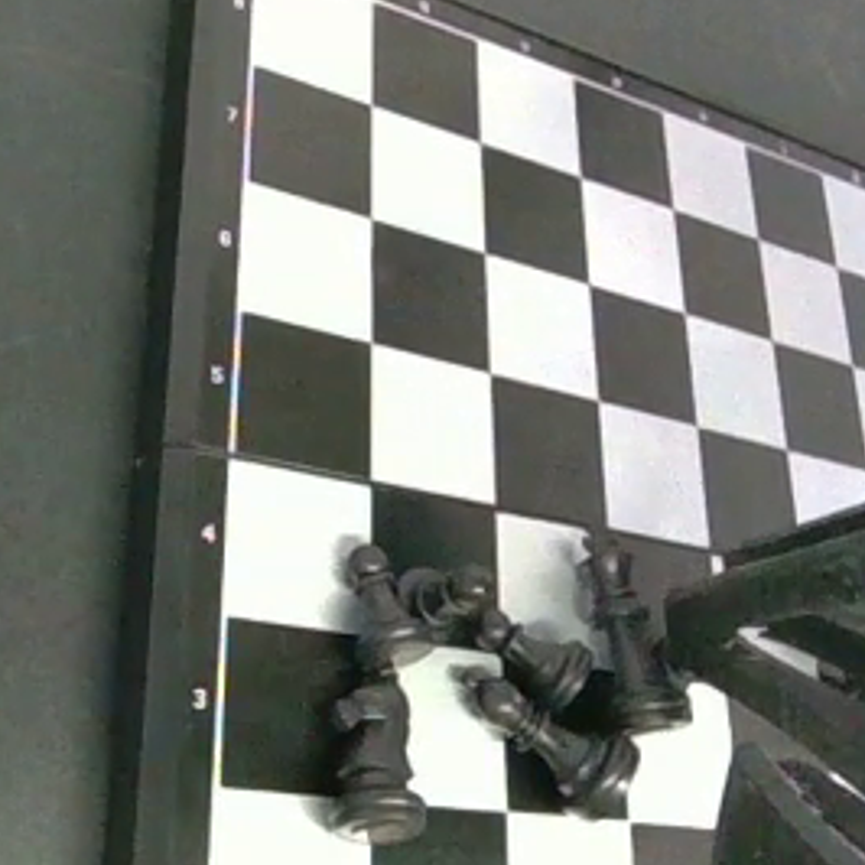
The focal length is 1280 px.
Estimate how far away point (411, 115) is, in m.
0.31
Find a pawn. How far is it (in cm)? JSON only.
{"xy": [547, 668], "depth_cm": 25.8}
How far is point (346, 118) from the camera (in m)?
0.30
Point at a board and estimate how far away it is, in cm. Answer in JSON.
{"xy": [495, 297], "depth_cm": 30.2}
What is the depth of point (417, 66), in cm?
31.7
